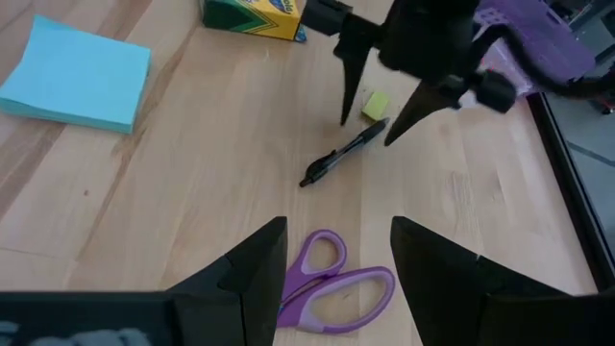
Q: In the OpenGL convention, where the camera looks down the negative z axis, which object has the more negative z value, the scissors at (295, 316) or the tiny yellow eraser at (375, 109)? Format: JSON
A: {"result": "the tiny yellow eraser"}
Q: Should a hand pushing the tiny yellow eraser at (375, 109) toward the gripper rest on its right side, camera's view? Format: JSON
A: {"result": "yes"}
